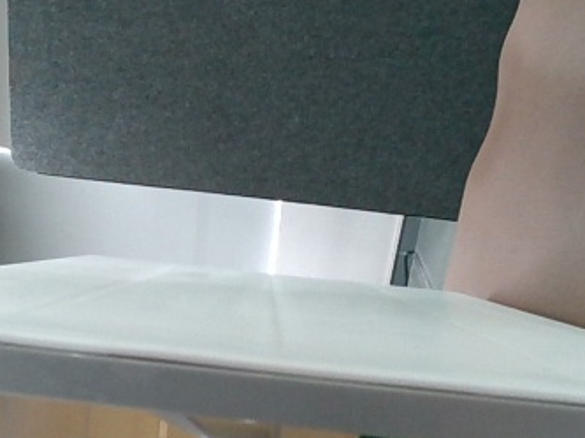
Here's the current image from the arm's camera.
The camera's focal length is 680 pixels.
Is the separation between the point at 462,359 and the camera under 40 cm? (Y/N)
Y.
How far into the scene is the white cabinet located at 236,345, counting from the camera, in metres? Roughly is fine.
0.16 m.
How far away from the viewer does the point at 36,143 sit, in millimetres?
2614 mm.
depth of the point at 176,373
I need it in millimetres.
137 mm.
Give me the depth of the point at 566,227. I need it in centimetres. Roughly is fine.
38 cm.
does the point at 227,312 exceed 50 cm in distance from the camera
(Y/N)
N.
